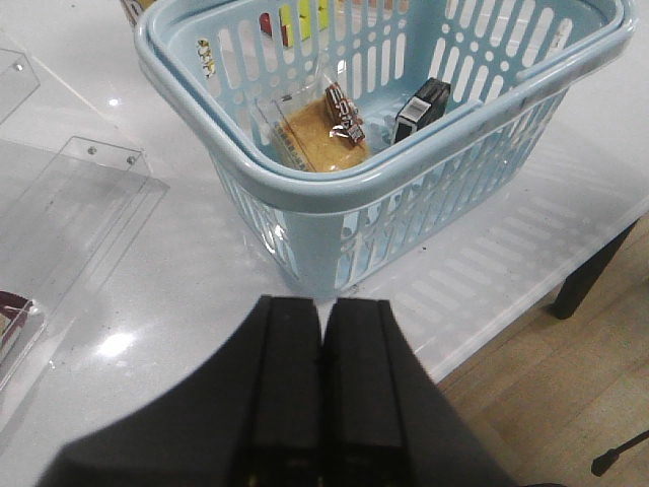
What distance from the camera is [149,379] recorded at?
38.1 centimetres

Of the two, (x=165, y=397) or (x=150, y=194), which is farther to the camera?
(x=150, y=194)

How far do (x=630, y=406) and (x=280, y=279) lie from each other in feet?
3.56

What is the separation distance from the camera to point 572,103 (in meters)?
0.56

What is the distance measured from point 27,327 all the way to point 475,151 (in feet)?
1.24

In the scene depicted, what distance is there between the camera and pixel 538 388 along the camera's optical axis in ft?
3.84

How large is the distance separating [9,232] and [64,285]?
8.9 cm

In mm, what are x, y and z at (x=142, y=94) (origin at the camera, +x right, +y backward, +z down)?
(-213, -583, -147)

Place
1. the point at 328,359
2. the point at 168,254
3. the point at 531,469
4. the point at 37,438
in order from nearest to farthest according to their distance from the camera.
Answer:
the point at 328,359
the point at 37,438
the point at 168,254
the point at 531,469

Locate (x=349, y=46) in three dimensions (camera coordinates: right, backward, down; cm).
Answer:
(2.3, -47.7, -16.7)

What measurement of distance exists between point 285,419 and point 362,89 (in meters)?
0.48

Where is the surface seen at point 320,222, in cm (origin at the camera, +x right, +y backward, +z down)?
(-0.3, -30.2, 0.1)

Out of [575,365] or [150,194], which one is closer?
[150,194]

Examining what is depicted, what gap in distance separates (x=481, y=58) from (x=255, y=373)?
0.46 meters

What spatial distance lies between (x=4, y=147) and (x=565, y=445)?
117.9cm

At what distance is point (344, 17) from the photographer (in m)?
0.45

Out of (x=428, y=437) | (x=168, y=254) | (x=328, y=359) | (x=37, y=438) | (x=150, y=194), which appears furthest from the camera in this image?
(x=150, y=194)

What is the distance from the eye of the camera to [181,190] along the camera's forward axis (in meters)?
0.49

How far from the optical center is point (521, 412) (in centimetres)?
113.9

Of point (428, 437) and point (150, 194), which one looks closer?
point (428, 437)

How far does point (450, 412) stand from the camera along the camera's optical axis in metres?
0.08

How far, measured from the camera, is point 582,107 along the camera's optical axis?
558 mm

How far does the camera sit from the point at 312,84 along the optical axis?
481 millimetres
